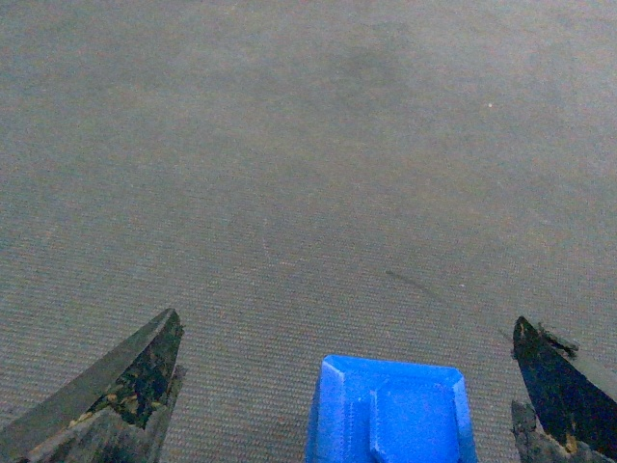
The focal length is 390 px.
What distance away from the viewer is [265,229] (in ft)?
0.797

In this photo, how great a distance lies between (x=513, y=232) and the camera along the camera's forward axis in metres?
0.264

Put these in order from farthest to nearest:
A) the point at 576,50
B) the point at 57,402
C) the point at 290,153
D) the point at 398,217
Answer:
the point at 576,50 → the point at 290,153 → the point at 398,217 → the point at 57,402

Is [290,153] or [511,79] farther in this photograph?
[511,79]

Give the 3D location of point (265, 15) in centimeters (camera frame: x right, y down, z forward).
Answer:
(-6.5, -28.3, 48.3)

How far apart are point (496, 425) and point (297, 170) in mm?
199

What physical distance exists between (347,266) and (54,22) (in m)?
0.431

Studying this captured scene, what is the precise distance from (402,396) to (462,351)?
0.391 ft

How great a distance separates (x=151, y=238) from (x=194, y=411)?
0.107 m

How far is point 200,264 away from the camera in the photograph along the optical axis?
221mm

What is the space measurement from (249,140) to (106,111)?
12.1 cm

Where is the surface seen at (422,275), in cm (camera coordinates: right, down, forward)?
(6.2, 2.0, 23.0)

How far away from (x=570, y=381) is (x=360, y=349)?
0.399 ft

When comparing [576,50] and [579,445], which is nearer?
[579,445]

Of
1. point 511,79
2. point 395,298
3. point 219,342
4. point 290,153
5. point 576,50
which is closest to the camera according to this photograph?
point 219,342

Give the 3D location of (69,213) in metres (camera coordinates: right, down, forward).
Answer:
(-0.152, -0.018, 0.238)

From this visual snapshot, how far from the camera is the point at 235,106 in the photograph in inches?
13.28

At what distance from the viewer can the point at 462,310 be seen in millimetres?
216

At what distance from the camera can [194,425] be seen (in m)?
0.165

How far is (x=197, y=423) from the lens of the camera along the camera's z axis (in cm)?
16.6

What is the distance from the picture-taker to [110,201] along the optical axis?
9.76 inches

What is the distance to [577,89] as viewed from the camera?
43.8 cm

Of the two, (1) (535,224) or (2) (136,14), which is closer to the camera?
(1) (535,224)
